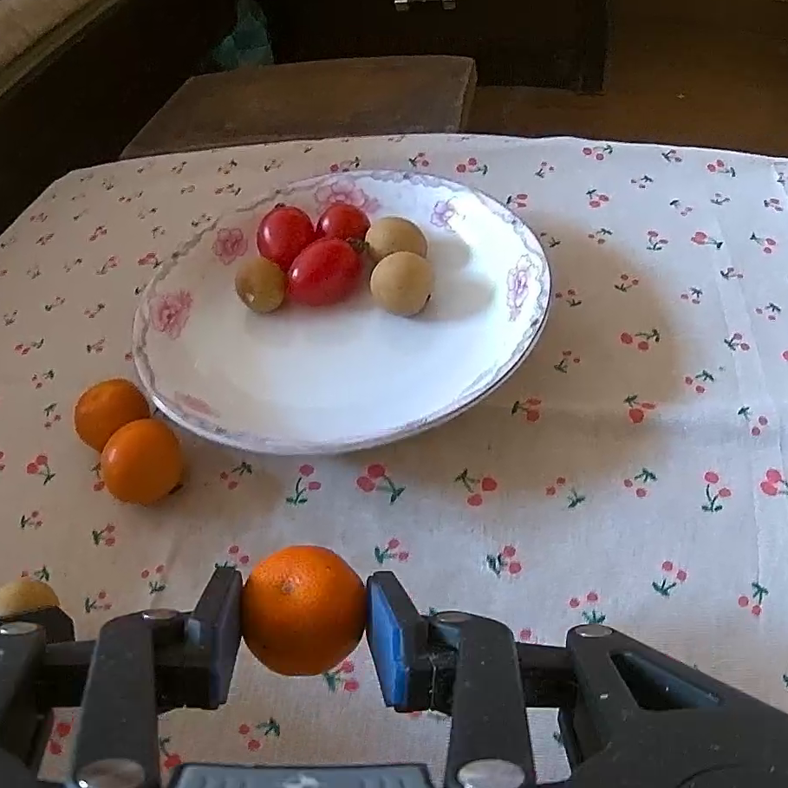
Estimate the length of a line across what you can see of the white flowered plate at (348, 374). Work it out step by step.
True size ≈ 17.8 cm
Edges: (137, 368), (544, 256)
Size in pixels = √((544 − 137)² + (368 − 256)²) = 422 px
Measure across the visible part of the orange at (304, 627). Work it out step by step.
True size ≈ 2.7 cm
Edges: (304, 546), (304, 674)
Size in pixels = 674 − 546 = 128 px
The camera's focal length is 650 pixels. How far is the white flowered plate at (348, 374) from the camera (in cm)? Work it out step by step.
Depth = focal length × true size ÷ size in pixels = 650 × 17.8 ÷ 422 = 27.4 cm
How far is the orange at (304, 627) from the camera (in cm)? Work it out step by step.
Depth = focal length × true size ÷ size in pixels = 650 × 2.7 ÷ 128 = 13.7 cm
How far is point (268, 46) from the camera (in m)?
0.89
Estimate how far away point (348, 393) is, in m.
0.27
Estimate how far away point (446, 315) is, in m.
0.28
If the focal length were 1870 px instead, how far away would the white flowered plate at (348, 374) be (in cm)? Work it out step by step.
Depth = focal length × true size ÷ size in pixels = 1870 × 17.8 ÷ 422 = 78.9 cm
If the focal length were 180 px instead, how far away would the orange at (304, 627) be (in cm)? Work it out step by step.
Depth = focal length × true size ÷ size in pixels = 180 × 2.7 ÷ 128 = 3.8 cm
